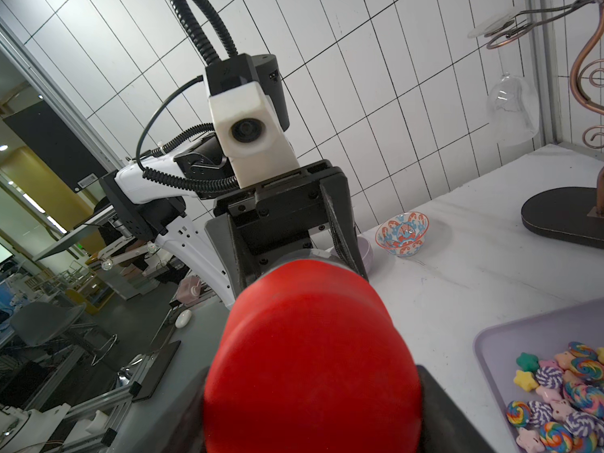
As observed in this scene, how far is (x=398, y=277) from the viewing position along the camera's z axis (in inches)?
22.77

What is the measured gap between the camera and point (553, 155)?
612 mm

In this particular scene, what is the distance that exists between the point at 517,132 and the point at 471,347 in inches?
13.67

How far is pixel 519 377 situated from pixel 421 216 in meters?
0.350

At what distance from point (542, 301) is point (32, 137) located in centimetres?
120.2

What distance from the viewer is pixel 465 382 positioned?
1.205ft

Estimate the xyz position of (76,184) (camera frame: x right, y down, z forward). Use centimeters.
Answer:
(-67.1, -11.7, 83.6)

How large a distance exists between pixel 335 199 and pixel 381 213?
2.103ft

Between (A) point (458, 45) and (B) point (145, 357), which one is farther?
(B) point (145, 357)

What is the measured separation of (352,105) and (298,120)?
0.139 m

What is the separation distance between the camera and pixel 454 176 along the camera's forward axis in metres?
0.742

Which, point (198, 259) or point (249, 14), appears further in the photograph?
point (249, 14)

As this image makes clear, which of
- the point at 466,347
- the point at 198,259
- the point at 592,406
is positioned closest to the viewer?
the point at 592,406

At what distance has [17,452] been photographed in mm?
721

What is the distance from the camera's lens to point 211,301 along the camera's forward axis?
944 millimetres

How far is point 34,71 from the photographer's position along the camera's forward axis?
2.115ft

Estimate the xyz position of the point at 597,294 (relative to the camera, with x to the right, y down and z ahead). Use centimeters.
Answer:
(41.3, 8.8, 36.0)

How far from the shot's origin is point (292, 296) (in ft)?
0.253

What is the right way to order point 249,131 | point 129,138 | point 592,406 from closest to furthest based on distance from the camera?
point 249,131, point 592,406, point 129,138

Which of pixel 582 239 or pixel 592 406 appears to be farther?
pixel 582 239

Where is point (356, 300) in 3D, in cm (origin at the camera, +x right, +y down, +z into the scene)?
(1.6, 2.0, 7.9)

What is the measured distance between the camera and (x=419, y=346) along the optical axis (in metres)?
0.442

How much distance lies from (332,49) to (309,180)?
53.4 cm
